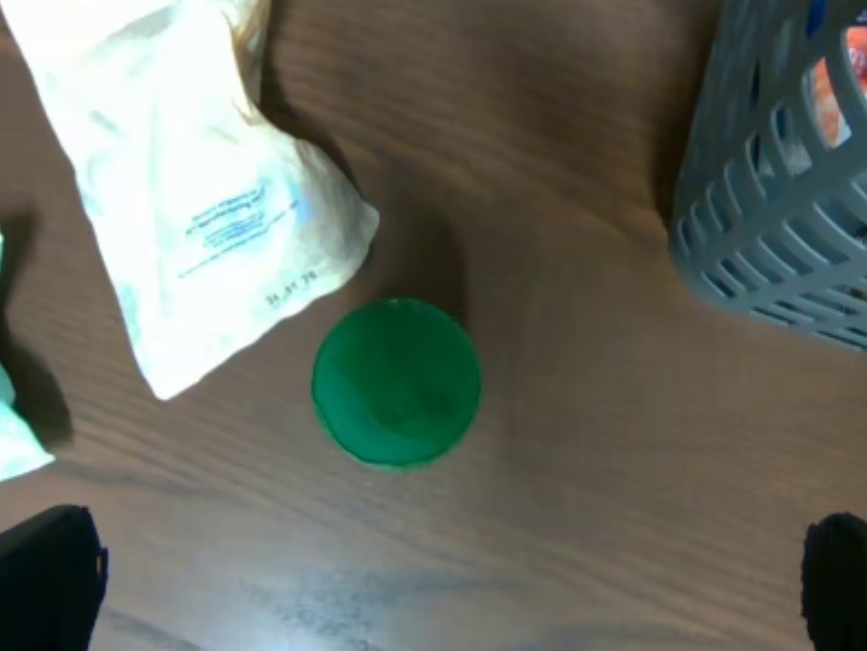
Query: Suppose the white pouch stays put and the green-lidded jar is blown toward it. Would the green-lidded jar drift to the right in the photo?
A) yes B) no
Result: B
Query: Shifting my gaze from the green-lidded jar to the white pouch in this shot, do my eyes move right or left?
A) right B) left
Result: B
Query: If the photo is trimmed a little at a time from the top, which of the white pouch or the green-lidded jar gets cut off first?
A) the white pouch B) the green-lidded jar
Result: A
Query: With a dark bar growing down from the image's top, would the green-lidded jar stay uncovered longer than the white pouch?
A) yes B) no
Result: A
